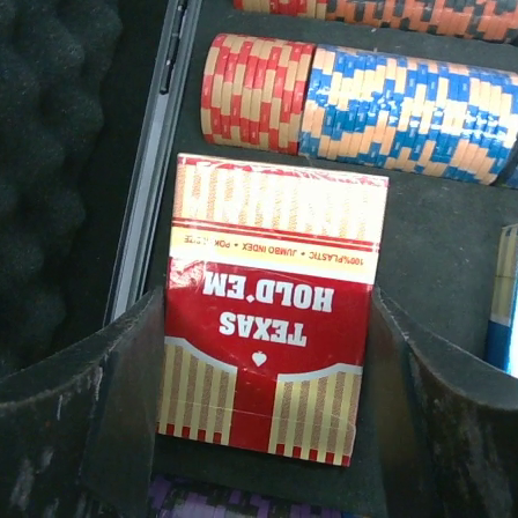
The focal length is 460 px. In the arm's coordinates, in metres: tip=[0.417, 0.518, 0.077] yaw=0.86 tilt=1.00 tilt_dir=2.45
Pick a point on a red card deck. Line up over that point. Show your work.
Red card deck: pixel (275, 243)
Going straight down, the gripper lands at: (269, 303)
Error right in the picture ≈ 0.003 m
Error up in the picture ≈ 0.016 m
Picture right, in the arm's axes = (cos(yaw), sin(yaw)) = (cos(0.86), sin(0.86)) = (0.652, 0.758)
Picture up, in the arm's axes = (-sin(yaw), cos(yaw)) = (-0.758, 0.652)
Move = error right × picture right + error up × picture up = 0.003 × (0.652, 0.758) + 0.016 × (-0.758, 0.652) = (-0.010, 0.013) m
Goal = tip + move = (0.417, 0.518) + (-0.010, 0.013) = (0.407, 0.531) m
Length of the move = √((-0.010)² + 0.013²) = 0.016 m
Lined up before moving (within 0.02 m)? 0.016 < 0.02, so yes
